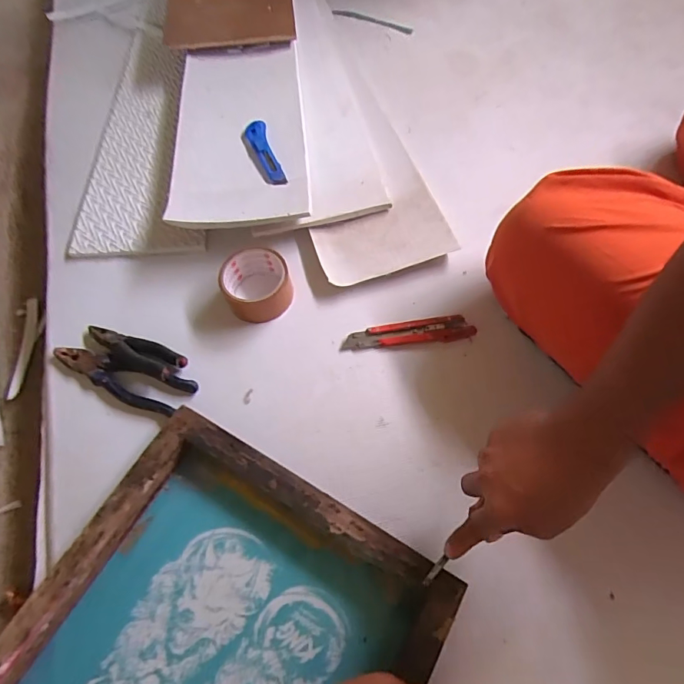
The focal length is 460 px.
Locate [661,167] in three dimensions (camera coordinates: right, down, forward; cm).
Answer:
(46.0, -25.2, 65.6)

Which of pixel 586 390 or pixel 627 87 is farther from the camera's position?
pixel 627 87

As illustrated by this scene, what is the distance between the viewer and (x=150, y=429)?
54.1 centimetres

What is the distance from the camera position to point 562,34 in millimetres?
766

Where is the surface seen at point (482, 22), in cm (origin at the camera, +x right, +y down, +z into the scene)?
(25.5, -57.9, 82.8)

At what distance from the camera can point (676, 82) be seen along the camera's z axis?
71.8cm

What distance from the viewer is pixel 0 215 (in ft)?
2.515

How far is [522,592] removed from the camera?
45.4 centimetres

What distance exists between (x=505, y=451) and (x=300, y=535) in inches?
9.42

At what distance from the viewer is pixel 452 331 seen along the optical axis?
0.569 meters

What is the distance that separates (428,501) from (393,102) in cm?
62.2

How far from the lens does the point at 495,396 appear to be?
0.532m

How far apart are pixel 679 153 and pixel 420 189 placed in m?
0.369

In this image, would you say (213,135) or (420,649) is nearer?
(420,649)

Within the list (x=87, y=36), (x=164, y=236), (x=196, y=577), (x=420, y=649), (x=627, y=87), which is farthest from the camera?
(x=87, y=36)

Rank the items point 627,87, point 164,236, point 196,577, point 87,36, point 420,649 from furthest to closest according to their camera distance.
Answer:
point 87,36, point 627,87, point 164,236, point 196,577, point 420,649

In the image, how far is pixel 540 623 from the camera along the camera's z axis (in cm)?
43.9

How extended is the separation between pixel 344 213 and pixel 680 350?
0.430m

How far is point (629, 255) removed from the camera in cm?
42.3

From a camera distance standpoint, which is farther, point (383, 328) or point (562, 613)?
point (383, 328)

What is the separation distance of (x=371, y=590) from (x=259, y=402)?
0.793 ft

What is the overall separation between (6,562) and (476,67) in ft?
3.299

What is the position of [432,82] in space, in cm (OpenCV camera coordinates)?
(15.7, -45.0, 79.1)
